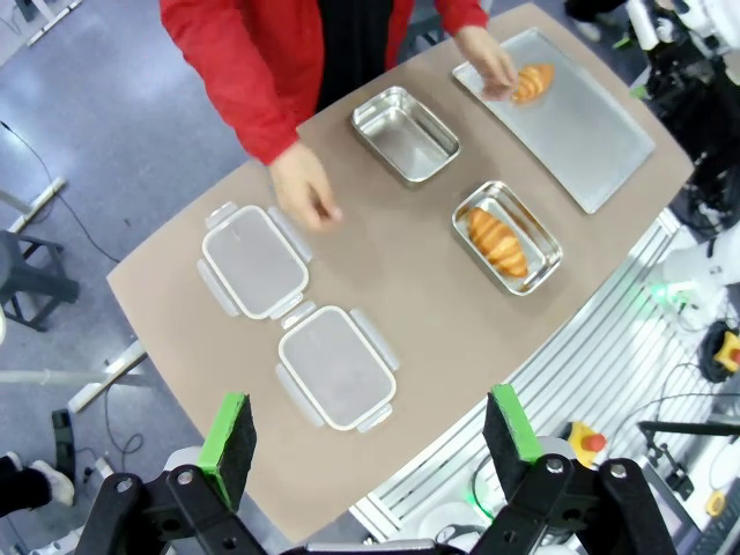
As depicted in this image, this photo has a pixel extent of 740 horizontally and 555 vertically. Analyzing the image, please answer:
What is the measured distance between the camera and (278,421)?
650 millimetres

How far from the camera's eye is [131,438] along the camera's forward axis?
4.683 feet

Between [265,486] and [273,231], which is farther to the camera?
[273,231]

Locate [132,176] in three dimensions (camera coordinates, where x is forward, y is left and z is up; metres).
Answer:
(1.670, 1.087, 0.492)

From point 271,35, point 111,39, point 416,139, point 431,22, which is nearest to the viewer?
point 271,35

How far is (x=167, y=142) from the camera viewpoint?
1.709 m

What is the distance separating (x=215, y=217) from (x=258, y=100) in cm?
25.8

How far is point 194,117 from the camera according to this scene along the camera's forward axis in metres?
1.740

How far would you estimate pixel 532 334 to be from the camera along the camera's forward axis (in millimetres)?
690

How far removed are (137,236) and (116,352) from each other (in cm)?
49.9

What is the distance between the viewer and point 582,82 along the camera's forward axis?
81.4 cm

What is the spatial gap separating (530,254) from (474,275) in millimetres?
114

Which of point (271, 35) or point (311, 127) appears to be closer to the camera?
point (271, 35)

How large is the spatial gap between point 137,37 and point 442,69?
6.795 ft

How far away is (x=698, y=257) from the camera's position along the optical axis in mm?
737

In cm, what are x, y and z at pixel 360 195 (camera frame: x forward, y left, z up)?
(73.4, 1.7, 15.6)

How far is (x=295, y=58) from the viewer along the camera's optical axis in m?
0.671

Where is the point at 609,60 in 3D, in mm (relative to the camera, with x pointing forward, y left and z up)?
(1930, -1407, 1307)

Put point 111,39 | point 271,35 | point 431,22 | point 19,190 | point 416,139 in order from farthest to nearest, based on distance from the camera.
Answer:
point 111,39 → point 19,190 → point 431,22 → point 416,139 → point 271,35

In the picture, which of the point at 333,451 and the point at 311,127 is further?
the point at 311,127

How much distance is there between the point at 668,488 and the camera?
0.721 m

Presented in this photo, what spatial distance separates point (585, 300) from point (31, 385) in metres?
2.135

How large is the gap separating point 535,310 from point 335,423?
0.394 m
